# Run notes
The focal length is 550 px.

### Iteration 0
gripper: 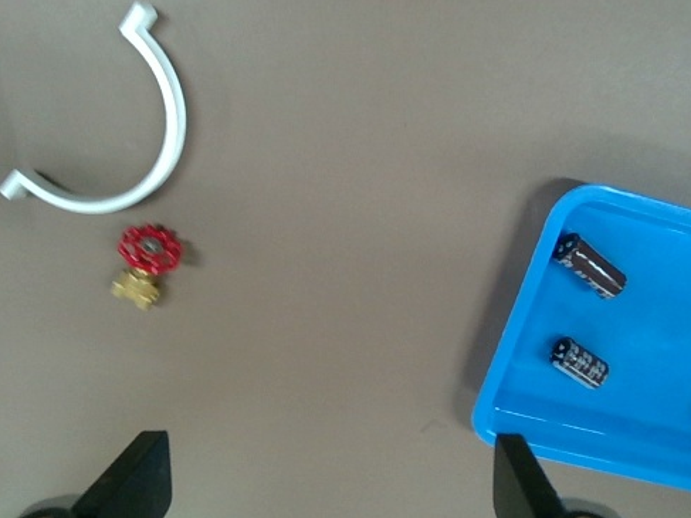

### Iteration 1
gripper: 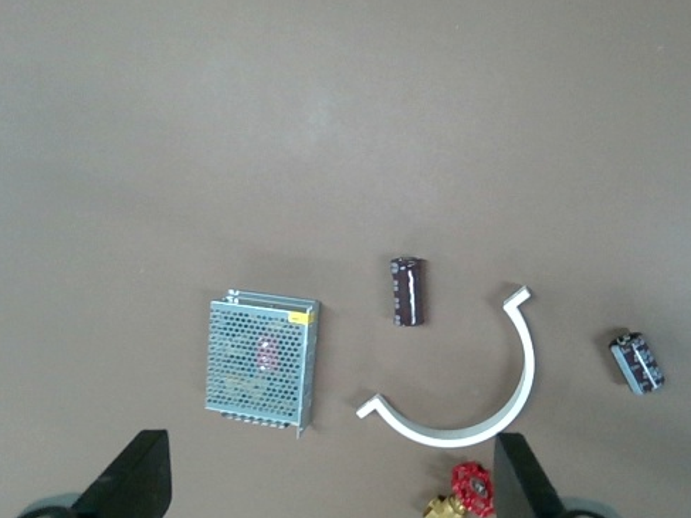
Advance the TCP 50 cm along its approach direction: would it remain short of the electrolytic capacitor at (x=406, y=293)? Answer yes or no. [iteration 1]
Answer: no
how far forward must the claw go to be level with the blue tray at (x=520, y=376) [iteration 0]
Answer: About 36.2 cm.
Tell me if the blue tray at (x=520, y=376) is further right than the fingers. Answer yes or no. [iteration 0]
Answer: yes
